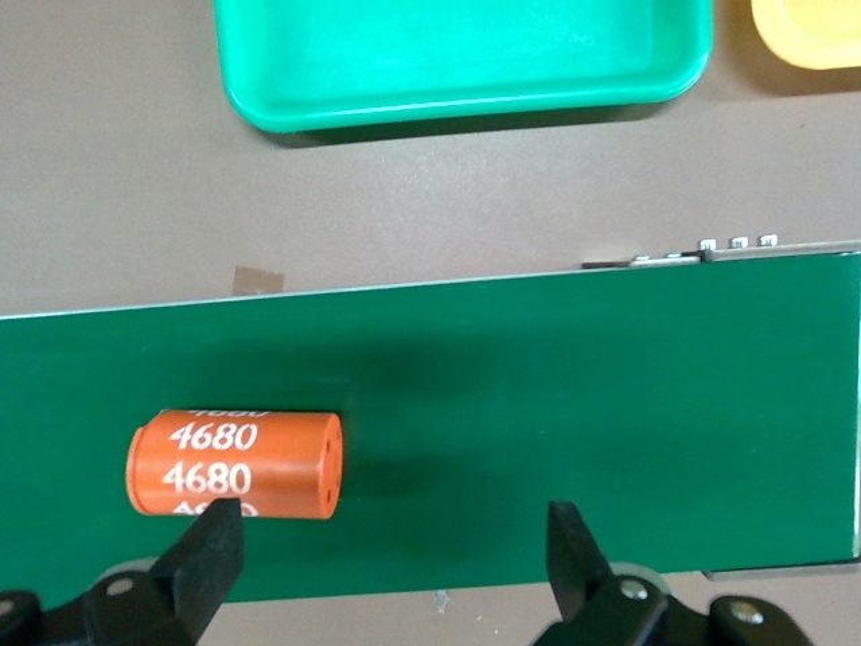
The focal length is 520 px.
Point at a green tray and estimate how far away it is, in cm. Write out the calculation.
Position in the image: (458, 81)
Endpoints: (221, 66), (705, 66)
Size in the image = 705 - 221 = 484 px
True size ≈ 24.9 cm
Depth = focal length · true size / size in the image = 520 · 24.9 / 484 = 26.8 cm
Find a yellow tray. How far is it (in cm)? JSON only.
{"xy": [814, 32], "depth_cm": 28.4}
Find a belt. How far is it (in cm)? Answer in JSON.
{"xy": [538, 405], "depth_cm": 24.0}
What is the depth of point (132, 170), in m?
0.297
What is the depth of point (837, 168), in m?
0.293
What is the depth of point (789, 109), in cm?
28.9
